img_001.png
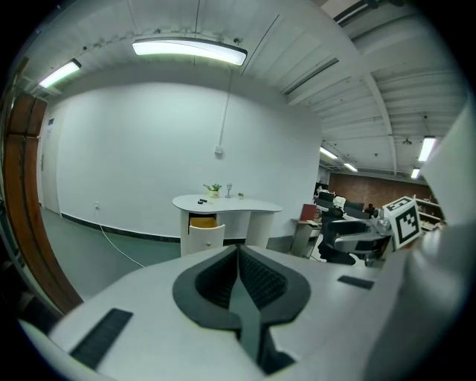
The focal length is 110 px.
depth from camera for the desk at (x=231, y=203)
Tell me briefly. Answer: 1.20 m, roughly.
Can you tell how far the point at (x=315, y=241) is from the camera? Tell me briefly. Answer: 1.79 m.
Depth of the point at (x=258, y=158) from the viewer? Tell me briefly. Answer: Close to 1.61 m.
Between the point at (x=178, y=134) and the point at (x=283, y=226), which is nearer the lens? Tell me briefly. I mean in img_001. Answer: Closer: the point at (x=178, y=134)
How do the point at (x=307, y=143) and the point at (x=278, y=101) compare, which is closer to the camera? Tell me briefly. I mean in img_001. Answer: Closer: the point at (x=278, y=101)
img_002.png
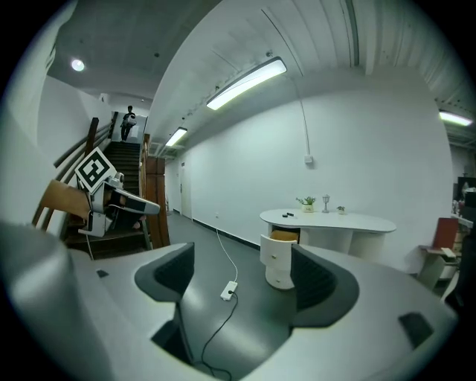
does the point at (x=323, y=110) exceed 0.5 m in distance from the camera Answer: Yes.
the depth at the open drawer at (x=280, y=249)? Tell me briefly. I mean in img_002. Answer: The open drawer at (x=280, y=249) sits about 0.65 m away.
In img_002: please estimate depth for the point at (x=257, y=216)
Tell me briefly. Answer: Somewhere near 1.74 m.
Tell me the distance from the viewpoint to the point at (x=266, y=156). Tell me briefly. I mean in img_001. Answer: Roughly 1.65 m.
